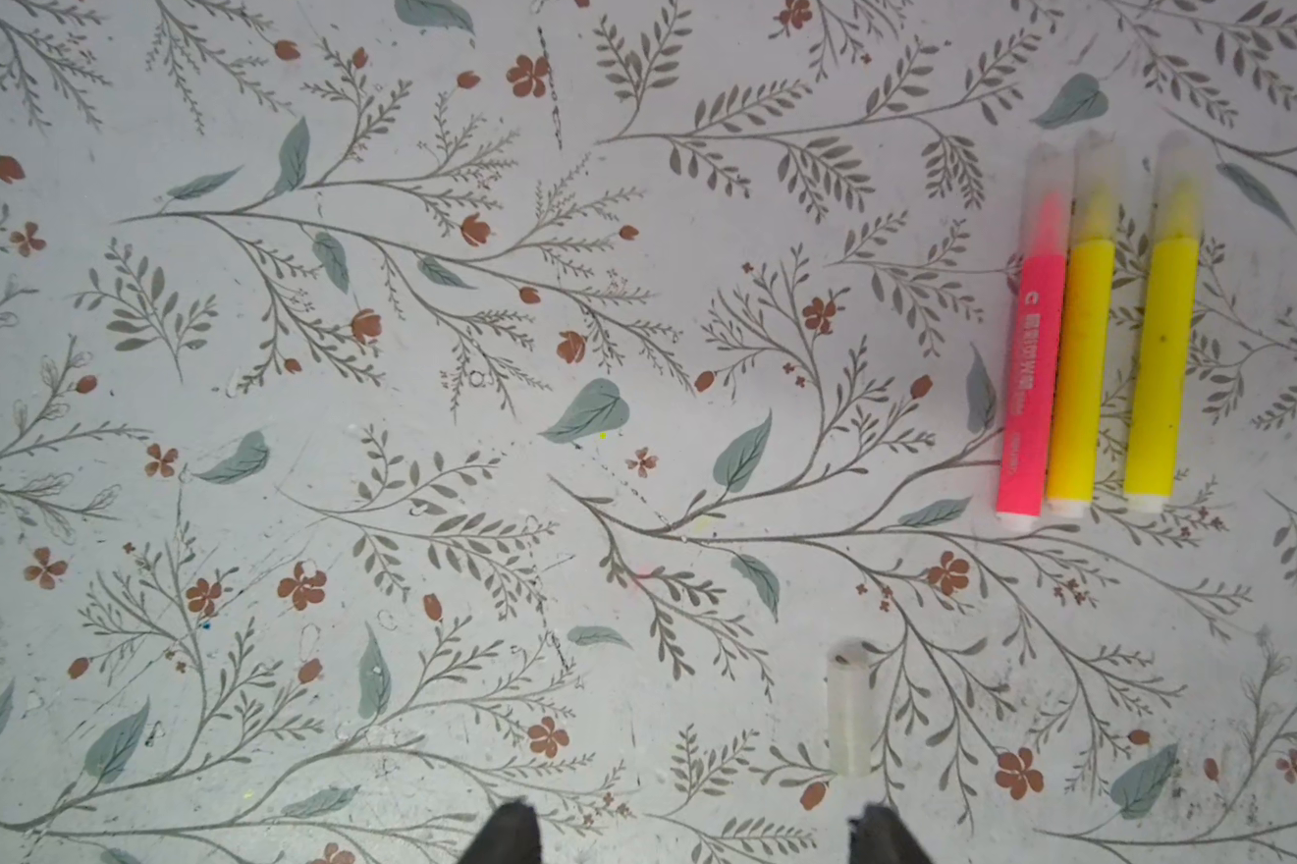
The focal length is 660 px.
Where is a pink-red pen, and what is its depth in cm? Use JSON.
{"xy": [1052, 167], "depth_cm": 26.1}
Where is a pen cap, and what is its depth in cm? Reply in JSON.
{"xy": [1183, 171], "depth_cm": 25.8}
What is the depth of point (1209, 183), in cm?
26.1
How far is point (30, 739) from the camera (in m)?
0.24
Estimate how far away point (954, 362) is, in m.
0.26
